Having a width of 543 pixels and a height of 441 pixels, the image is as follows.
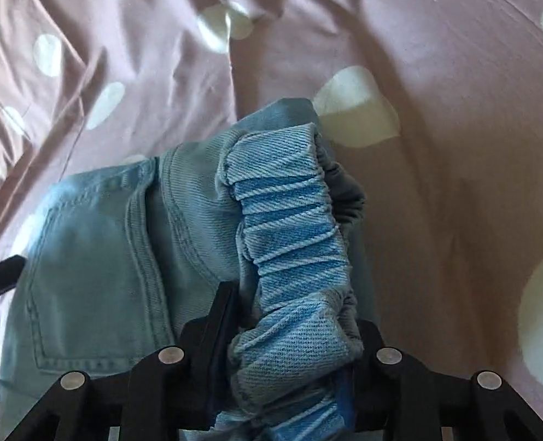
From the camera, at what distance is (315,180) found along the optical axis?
10.6cm

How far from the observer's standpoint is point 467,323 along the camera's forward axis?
130mm

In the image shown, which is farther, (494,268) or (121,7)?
(121,7)

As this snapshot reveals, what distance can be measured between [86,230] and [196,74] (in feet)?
0.63

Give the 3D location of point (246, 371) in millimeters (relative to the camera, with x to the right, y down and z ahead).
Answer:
(-7, 42, 87)

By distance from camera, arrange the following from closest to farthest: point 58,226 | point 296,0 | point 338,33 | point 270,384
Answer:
point 270,384
point 58,226
point 338,33
point 296,0

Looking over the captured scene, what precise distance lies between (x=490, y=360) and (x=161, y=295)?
0.15m

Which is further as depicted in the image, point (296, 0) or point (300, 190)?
point (296, 0)

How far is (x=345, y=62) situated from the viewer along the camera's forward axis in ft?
0.73

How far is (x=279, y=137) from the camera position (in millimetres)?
114

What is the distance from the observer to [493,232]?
0.446 feet

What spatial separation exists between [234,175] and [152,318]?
7.3 cm

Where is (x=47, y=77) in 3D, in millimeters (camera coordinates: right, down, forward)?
(-361, -222, 417)

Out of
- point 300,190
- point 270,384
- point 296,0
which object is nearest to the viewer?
point 270,384

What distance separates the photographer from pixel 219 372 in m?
0.08

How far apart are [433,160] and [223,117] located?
0.15 m

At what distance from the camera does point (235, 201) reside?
0.12 m

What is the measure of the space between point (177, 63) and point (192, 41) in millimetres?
29

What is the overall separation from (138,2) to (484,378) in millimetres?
443

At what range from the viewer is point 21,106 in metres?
0.47

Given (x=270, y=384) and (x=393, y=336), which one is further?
(x=393, y=336)

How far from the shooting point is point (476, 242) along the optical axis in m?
0.14

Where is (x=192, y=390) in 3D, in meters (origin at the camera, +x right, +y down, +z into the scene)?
(-0.019, 0.041, 0.073)
